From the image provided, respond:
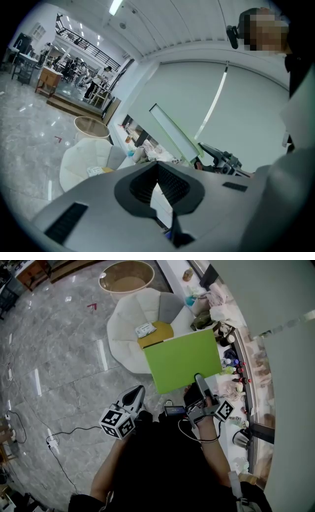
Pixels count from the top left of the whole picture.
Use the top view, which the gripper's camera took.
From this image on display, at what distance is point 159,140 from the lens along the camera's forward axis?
1.13 m

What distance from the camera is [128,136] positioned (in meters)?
1.35

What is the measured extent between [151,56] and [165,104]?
6.417 ft

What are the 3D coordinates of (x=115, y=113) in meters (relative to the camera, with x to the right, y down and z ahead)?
(-1.257, -0.366, 2.023)

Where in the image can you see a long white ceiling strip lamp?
(116, 5)

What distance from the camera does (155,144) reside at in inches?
59.81

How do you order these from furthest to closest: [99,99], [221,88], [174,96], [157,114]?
[99,99]
[174,96]
[221,88]
[157,114]

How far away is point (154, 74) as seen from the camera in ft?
6.07

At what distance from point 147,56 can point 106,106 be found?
7.717 ft

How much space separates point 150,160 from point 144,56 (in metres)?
3.17

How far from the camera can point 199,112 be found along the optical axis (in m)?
0.91

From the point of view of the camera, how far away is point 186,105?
1.05m

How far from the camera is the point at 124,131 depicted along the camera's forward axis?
6.000 ft

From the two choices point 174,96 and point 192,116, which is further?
point 174,96

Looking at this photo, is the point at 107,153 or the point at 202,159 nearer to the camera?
the point at 202,159

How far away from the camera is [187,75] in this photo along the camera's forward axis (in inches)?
47.15

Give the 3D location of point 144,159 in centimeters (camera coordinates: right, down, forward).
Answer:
(-16.2, 43.1, 88.6)

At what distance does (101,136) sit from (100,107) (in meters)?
2.11
